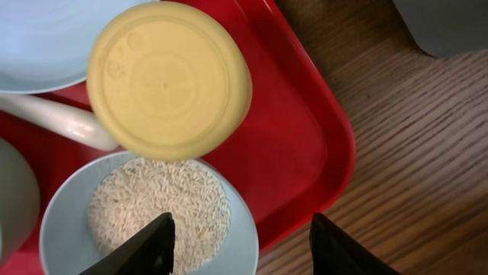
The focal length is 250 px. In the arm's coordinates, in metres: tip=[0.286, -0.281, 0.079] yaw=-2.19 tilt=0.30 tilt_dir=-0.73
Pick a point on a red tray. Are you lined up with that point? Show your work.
Red tray: at (284, 159)
Going straight down, the gripper lands at: (239, 165)
Error right in the image ≈ 0.032 m
Error up in the image ≈ 0.005 m
Image right, in the arm's axes = (cos(yaw), sin(yaw)) = (cos(-2.19), sin(-2.19)) = (-0.580, -0.814)
Image up, in the arm's axes = (-sin(yaw), cos(yaw)) = (0.814, -0.580)
Move = error right × image right + error up × image up = 0.032 × (-0.580, -0.814) + 0.005 × (0.814, -0.580) = (-0.014, -0.029) m
Goal = tip + move = (0.286, -0.281) + (-0.014, -0.029) = (0.272, -0.310) m
Distance to move = √((-0.014)² + (-0.029)²) = 0.032 m
Lined up (within 0.02 m)? 0.032 ≥ 0.02, so no
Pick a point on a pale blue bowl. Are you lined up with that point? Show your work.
Pale blue bowl: at (70, 254)
Going straight down, the gripper lands at: (239, 165)
Error right in the image ≈ -0.100 m
Error up in the image ≈ -0.044 m
Image right, in the arm's axes = (cos(yaw), sin(yaw)) = (cos(-2.19), sin(-2.19)) = (-0.580, -0.814)
Image up, in the arm's axes = (-sin(yaw), cos(yaw)) = (0.814, -0.580)
Move = error right × image right + error up × image up = -0.100 × (-0.580, -0.814) + (-0.044) × (0.814, -0.580) = (0.022, 0.107) m
Goal = tip + move = (0.286, -0.281) + (0.022, 0.107) = (0.308, -0.174) m
Distance to move = √(0.022² + 0.107²) = 0.109 m
Lined up (within 0.02 m)? 0.109 ≥ 0.02, so no
